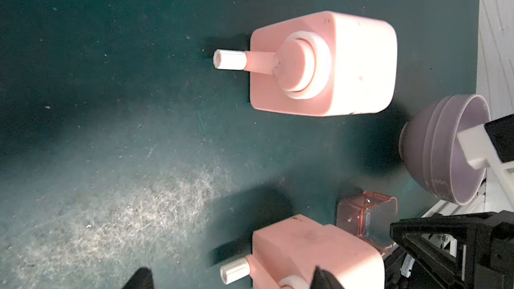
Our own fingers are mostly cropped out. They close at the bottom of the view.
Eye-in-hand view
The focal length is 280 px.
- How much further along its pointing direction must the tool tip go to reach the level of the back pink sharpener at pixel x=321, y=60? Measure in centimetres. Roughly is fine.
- 8cm
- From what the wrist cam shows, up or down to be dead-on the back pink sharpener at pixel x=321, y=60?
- up
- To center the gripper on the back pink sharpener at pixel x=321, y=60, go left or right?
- right
